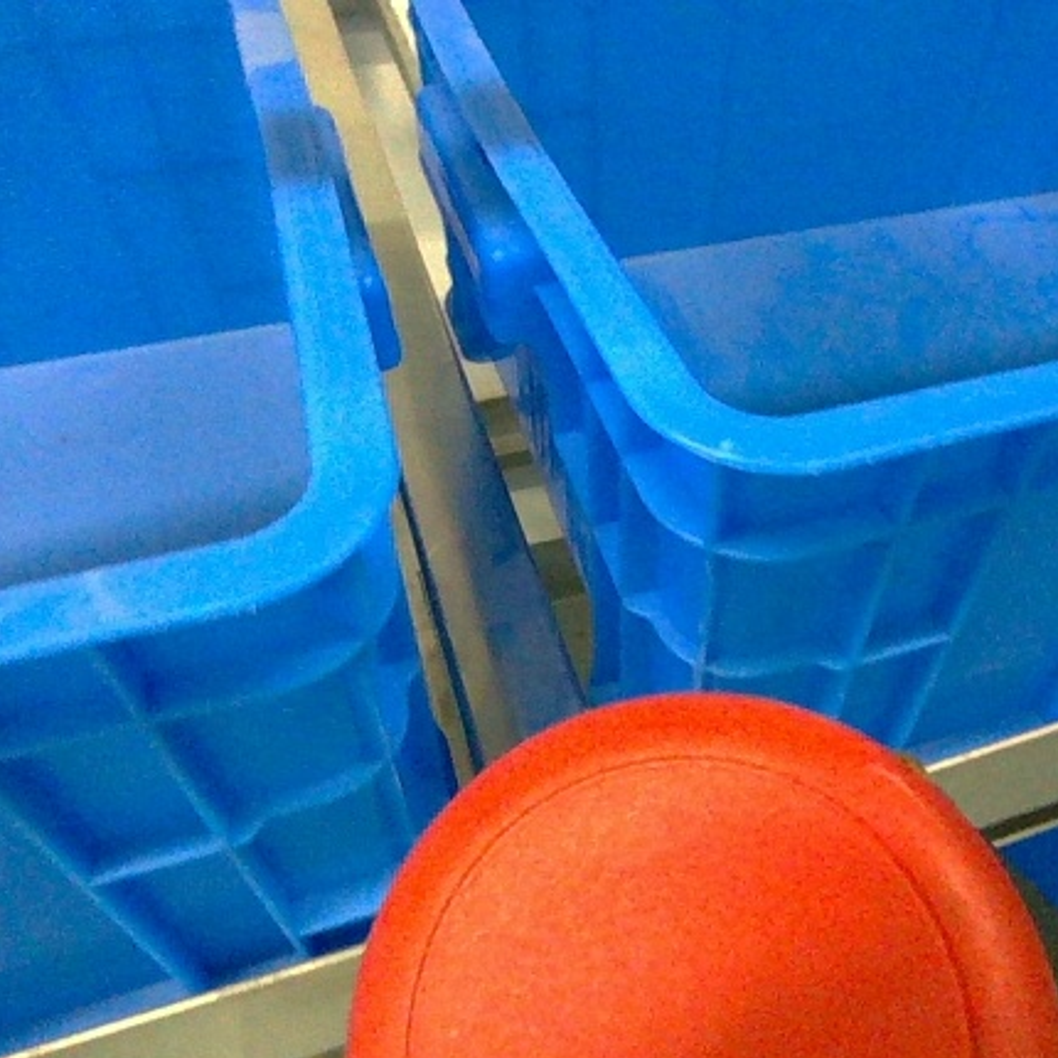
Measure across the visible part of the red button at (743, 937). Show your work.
Physical size ≈ 4.4 cm
Endpoints: (372, 937), (1037, 937)
Size in pixels = 1037 - 372 = 665 px
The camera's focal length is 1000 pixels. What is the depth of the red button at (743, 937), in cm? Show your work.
Depth = focal length × physical size / size in pixels = 1000 × 4.4 / 665 = 6.6 cm
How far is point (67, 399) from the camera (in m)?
0.427
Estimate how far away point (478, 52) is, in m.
0.290
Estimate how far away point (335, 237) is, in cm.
22.6
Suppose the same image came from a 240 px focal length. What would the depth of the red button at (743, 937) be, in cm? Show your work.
Depth = focal length × physical size / size in pixels = 240 × 4.4 / 665 = 1.6 cm
